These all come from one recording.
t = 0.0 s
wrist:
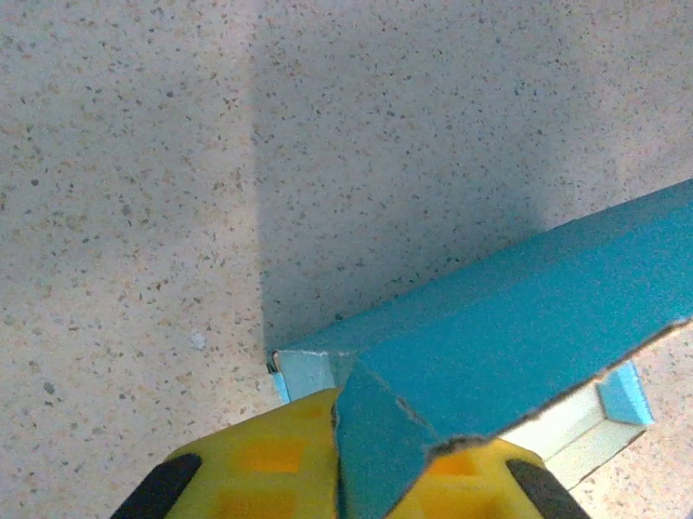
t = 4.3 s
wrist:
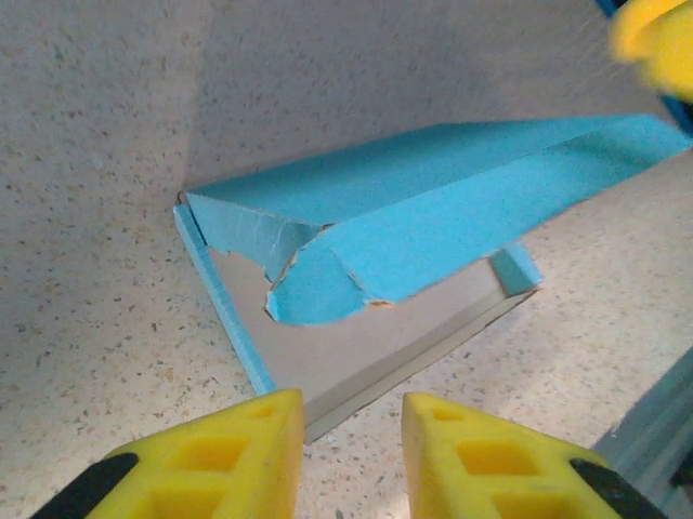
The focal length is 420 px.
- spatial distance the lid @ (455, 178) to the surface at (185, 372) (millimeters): 156
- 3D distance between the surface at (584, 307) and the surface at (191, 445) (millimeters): 346
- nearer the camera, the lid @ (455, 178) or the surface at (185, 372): lid @ (455, 178)
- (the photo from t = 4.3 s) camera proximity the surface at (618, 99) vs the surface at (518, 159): surface at (518, 159)
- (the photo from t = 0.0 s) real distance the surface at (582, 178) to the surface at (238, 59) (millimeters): 240
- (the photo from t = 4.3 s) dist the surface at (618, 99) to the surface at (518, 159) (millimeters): 456
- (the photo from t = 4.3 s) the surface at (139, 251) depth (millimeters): 217
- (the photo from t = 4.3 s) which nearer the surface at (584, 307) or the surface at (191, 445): surface at (191, 445)
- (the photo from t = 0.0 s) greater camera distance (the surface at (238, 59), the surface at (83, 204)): surface at (238, 59)
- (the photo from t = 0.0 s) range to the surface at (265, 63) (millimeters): 229
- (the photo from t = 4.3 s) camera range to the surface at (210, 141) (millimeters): 256
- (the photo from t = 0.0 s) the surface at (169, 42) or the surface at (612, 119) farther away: surface at (612, 119)
